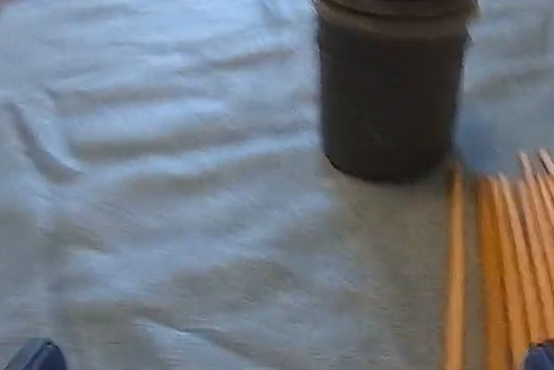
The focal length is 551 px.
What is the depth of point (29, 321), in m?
0.232
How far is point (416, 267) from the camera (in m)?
0.245
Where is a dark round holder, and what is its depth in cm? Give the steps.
Position in the image: (395, 73)
Opposite edges: (318, 64), (464, 64)
Size in pixels = 464 - 318 = 146 px
True size ≈ 6.9 cm
Distance from the camera = focal length * true size / size in pixels = 551 * 6.9 / 146 = 26.0 cm
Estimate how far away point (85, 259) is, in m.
0.259
